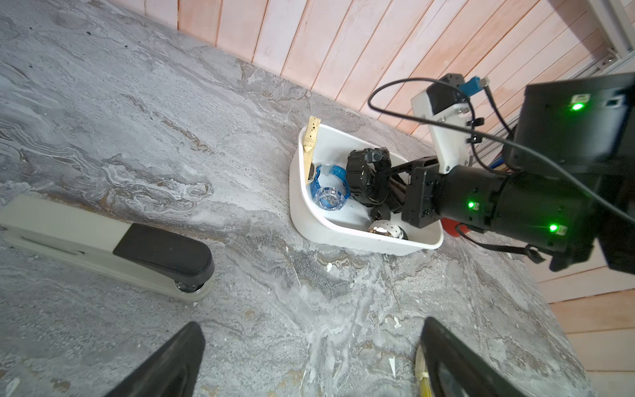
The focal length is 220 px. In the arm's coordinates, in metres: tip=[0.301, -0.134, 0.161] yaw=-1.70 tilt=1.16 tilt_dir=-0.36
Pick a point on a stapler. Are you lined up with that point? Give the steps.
Stapler: at (153, 258)
Going straight down, the gripper lands at: (238, 354)
Error right in the picture ≈ -0.082 m
Error up in the picture ≈ 0.050 m
Picture right, in the arm's axes = (cos(yaw), sin(yaw)) = (cos(-1.70), sin(-1.70)) = (-0.129, -0.992)
Picture up, in the arm's axes = (-sin(yaw), cos(yaw)) = (0.992, -0.129)
Move = error right × picture right + error up × picture up = -0.082 × (-0.129, -0.992) + 0.050 × (0.992, -0.129) = (0.060, 0.075) m
Target = tip + move = (0.301, -0.134) + (0.060, 0.075) = (0.361, -0.059) m
Distance to move = √(0.060² + 0.075²) = 0.096 m
Lined up (within 0.02 m)? 0.096 ≥ 0.02, so no
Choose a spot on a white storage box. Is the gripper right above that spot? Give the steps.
White storage box: at (338, 228)
Going straight down, the gripper lands at: (238, 354)
Error right in the picture ≈ 0.073 m
Error up in the picture ≈ 0.106 m
Picture right, in the arm's axes = (cos(yaw), sin(yaw)) = (cos(-1.70), sin(-1.70)) = (-0.129, -0.992)
Picture up, in the arm's axes = (-sin(yaw), cos(yaw)) = (0.992, -0.129)
Move = error right × picture right + error up × picture up = 0.073 × (-0.129, -0.992) + 0.106 × (0.992, -0.129) = (0.096, -0.086) m
Target = tip + move = (0.301, -0.134) + (0.096, -0.086) = (0.397, -0.220) m
Distance to move = √(0.096² + (-0.086)²) = 0.129 m
Lined up (within 0.02 m)? 0.129 ≥ 0.02, so no
